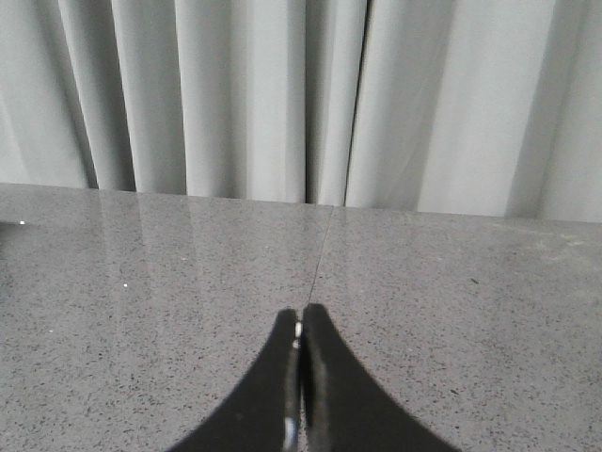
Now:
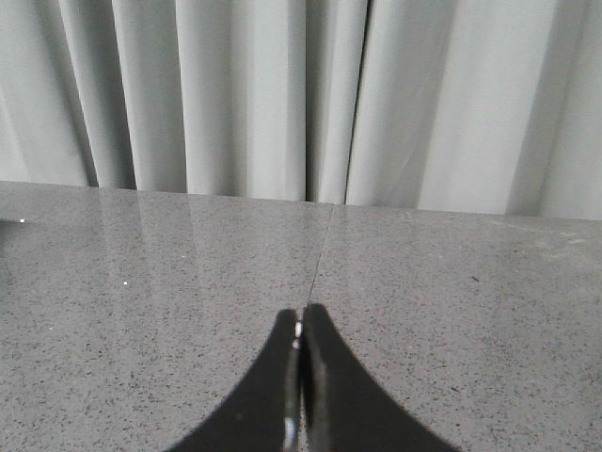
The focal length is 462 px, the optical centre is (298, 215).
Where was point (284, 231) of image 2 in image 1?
[284, 233]
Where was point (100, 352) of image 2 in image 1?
[100, 355]
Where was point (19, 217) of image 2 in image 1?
[19, 220]
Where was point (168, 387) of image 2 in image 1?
[169, 389]
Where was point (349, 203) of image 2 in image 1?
[349, 205]
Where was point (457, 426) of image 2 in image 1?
[457, 428]
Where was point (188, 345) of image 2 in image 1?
[188, 347]
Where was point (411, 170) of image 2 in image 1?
[411, 172]
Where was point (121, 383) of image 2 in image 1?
[122, 386]
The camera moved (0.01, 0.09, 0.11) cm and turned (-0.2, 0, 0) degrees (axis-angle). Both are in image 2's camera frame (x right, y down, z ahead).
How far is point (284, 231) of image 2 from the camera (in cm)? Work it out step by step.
Same point in image 1: (284, 233)
Lens distortion: small
Without the rotation = (284, 233) rotated by (0.2, 0, 0) degrees = (284, 231)
Parallax in x = 284 − 284 = 0 px, too small to triangulate
Depth ≈ 59.8 cm
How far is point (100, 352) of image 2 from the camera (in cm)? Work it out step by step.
Same point in image 1: (100, 355)
Lens distortion: small
Without the rotation = (100, 355) rotated by (0.2, 0, 0) degrees = (100, 353)
Parallax in y = 353 − 352 = 1 px, too small to triangulate
Depth ≈ 38.1 cm
